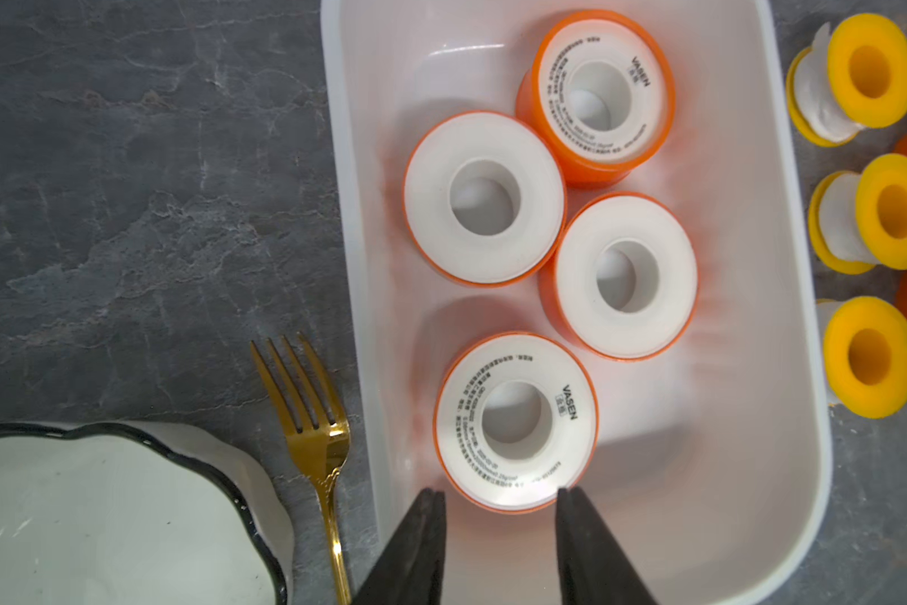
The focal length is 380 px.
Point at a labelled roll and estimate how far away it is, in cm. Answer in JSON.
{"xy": [598, 84], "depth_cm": 18.1}
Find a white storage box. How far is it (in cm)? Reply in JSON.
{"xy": [707, 478], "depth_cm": 17.9}
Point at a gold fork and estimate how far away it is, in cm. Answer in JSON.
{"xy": [316, 441], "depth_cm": 17.0}
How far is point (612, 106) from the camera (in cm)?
18.4
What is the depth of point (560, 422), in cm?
16.2
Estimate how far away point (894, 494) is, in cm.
22.3
